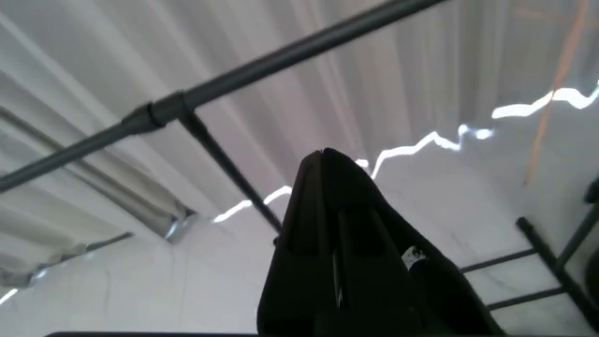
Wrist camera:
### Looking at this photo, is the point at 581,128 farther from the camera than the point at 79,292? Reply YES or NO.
NO

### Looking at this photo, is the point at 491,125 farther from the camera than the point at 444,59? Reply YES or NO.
YES

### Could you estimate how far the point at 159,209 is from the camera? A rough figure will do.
1.7 m

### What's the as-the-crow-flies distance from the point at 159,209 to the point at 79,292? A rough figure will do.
0.7 m

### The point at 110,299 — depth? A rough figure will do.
1.7 m

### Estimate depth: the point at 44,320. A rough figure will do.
1.8 m

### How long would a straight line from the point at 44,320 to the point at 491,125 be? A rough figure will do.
2.7 m

